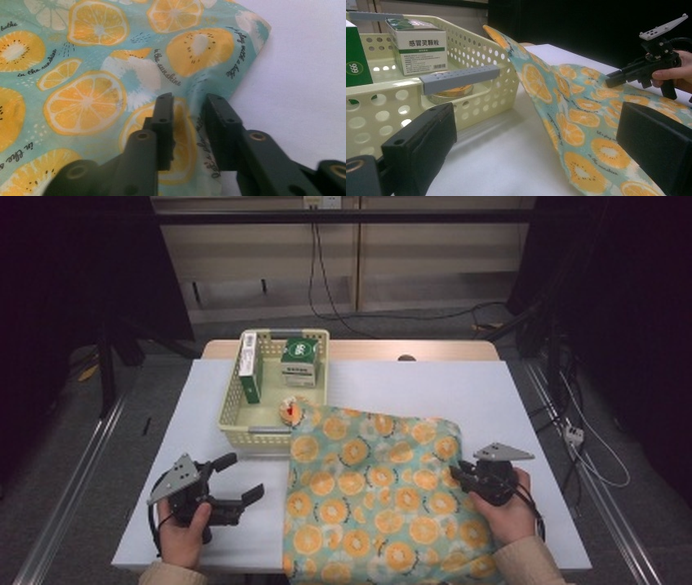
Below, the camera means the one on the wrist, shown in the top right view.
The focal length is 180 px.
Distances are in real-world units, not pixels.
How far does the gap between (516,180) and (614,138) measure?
0.155 m

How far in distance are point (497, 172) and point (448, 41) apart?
0.302 m

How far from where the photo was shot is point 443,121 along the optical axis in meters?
0.078

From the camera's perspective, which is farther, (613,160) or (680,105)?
(680,105)

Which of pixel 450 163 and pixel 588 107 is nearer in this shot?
pixel 450 163

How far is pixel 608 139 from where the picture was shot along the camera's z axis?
24.1cm

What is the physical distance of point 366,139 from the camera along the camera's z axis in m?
0.142

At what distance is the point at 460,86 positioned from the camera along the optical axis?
166 millimetres

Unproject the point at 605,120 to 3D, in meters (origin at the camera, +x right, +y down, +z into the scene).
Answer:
(0.137, 0.035, 0.279)

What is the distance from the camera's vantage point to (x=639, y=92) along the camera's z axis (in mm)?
393

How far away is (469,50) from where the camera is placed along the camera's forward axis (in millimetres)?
326

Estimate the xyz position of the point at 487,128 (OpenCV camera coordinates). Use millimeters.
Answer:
(-41, 39, 230)

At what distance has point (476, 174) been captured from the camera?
0.171 metres

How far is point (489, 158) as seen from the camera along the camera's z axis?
0.626 ft

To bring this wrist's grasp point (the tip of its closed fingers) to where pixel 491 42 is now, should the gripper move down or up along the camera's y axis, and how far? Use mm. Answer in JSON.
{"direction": "up", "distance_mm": 96}

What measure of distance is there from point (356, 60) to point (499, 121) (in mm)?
185

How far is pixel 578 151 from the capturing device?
21.8cm

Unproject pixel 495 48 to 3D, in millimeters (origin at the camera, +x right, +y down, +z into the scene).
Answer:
(-37, -78, 279)

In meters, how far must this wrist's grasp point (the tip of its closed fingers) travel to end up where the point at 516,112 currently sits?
0.157

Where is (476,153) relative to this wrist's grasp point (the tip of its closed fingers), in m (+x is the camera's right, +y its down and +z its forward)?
(-0.056, 0.053, 0.079)

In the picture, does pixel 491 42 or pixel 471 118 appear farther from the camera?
pixel 491 42

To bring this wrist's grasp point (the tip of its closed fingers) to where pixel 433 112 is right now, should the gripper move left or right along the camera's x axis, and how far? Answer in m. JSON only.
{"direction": "left", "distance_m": 0.048}

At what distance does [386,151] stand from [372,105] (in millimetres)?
102

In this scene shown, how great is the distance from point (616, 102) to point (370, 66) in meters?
0.461

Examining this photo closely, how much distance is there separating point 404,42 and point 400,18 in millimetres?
101

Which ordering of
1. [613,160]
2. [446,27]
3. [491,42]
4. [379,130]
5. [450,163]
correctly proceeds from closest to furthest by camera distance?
[379,130], [450,163], [613,160], [491,42], [446,27]

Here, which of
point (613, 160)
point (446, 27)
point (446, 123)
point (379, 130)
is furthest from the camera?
point (446, 27)
